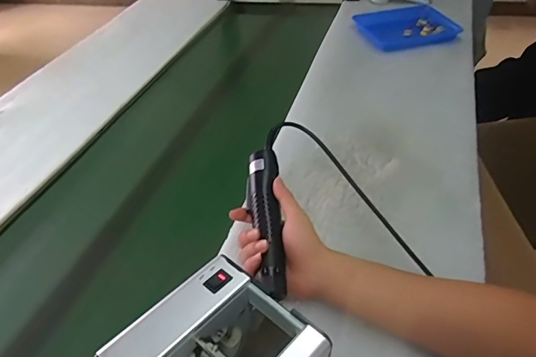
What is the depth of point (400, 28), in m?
1.037
